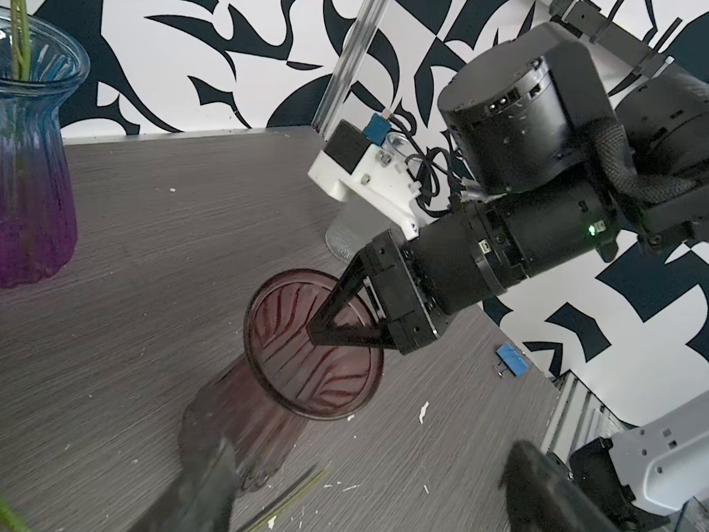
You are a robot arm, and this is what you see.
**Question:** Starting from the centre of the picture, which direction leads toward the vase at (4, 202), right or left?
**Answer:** left

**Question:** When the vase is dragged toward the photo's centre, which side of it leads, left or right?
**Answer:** right

